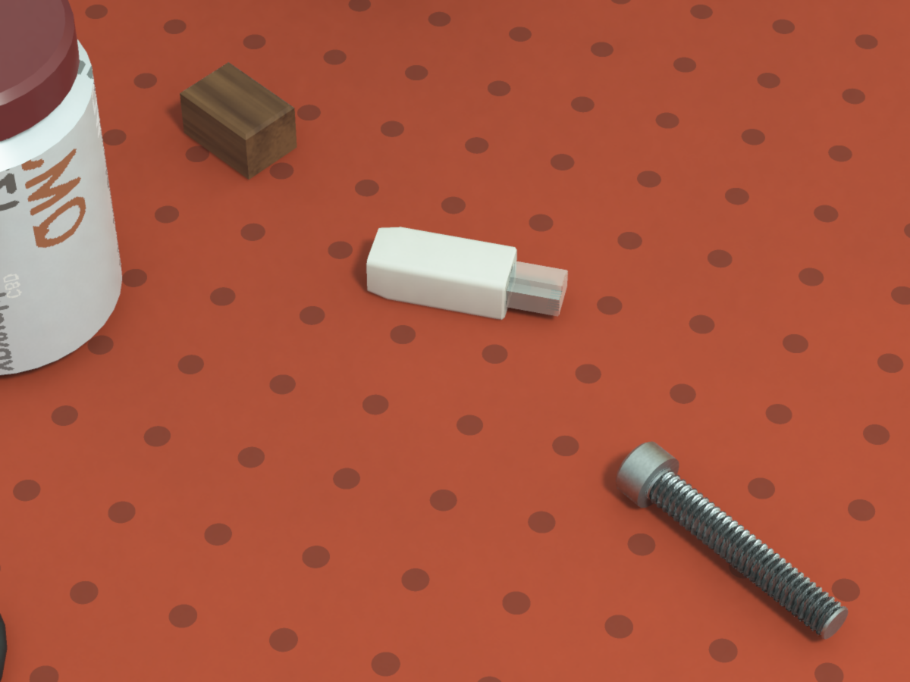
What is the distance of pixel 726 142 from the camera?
2.236ft

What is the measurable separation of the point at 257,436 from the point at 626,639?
11.4 cm

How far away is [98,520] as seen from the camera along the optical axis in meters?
0.59

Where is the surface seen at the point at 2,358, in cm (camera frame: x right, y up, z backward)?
(-12.0, -0.5, -60.5)

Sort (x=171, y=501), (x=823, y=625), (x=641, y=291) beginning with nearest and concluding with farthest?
1. (x=823, y=625)
2. (x=171, y=501)
3. (x=641, y=291)

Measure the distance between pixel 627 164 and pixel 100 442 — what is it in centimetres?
18.0

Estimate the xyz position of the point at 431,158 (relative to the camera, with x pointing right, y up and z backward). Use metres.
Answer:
(-0.007, 0.054, -0.676)

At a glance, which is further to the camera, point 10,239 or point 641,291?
point 641,291

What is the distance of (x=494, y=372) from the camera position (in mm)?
620

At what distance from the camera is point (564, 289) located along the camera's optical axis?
0.63 m

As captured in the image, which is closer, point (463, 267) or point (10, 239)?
point (10, 239)

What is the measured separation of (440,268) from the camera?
625 mm

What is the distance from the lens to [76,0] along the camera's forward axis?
2.370 ft

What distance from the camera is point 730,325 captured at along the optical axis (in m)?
0.63

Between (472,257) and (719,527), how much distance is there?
10.9cm

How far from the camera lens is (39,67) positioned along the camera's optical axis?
0.55 metres

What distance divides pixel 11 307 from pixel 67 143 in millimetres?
50
